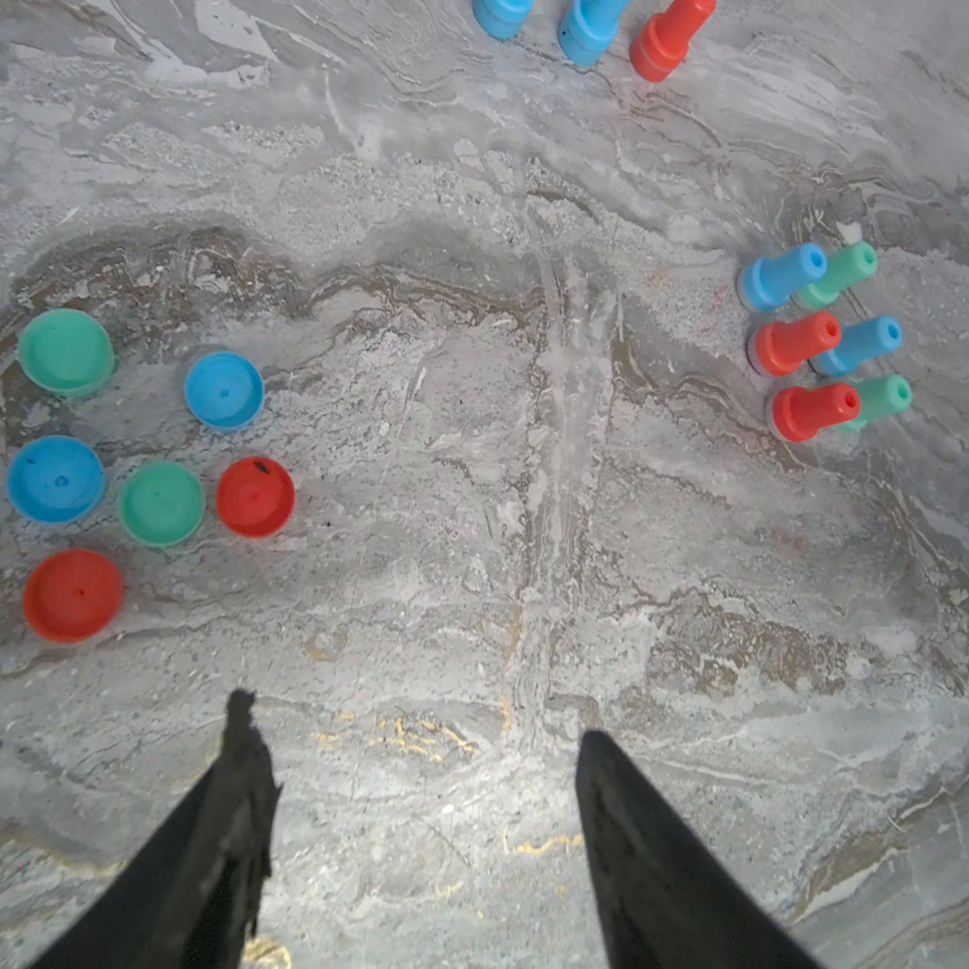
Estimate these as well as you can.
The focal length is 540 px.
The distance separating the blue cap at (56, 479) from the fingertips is 148 mm.
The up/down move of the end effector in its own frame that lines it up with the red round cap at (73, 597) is 26 mm down.
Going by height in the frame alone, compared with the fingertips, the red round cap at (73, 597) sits higher.
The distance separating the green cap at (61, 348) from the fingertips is 169 mm.
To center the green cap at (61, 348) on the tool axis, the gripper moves 120 mm left and 37 mm up.
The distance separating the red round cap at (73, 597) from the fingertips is 134 mm.
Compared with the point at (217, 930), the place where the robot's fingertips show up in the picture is higher.
